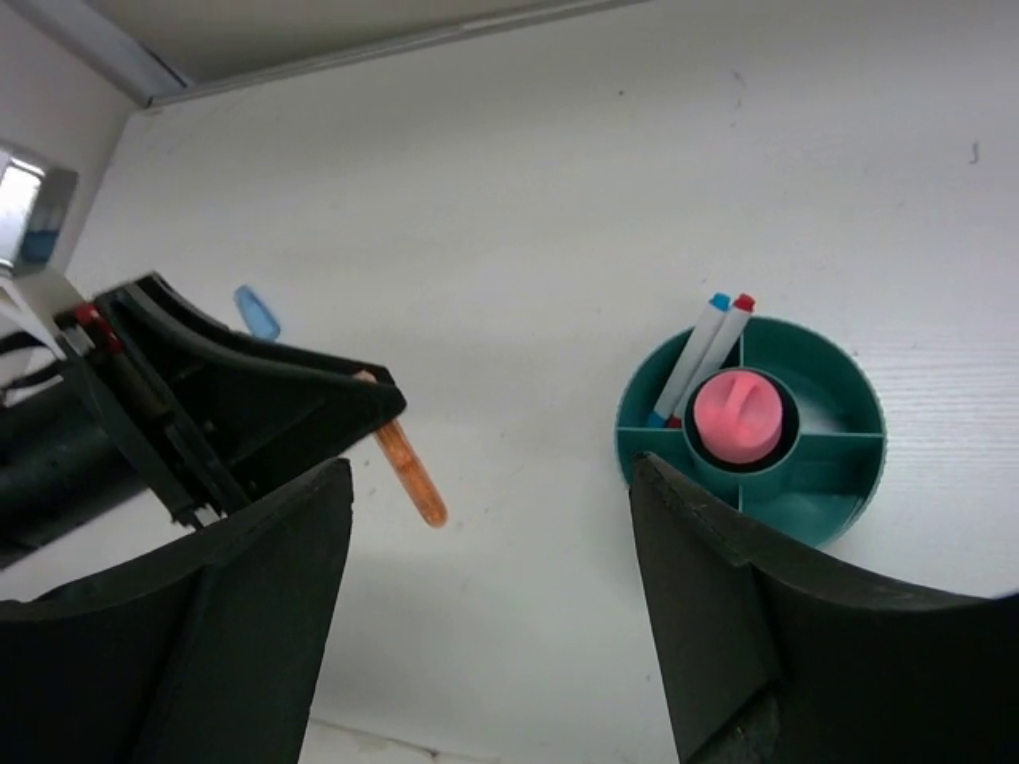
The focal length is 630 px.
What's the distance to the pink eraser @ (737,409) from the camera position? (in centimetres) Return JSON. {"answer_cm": 30.2}
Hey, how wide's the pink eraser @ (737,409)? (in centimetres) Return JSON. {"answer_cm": 4.1}
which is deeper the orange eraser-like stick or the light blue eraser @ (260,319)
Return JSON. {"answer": "light blue eraser"}
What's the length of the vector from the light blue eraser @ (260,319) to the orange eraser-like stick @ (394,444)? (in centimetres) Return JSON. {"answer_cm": 41.9}
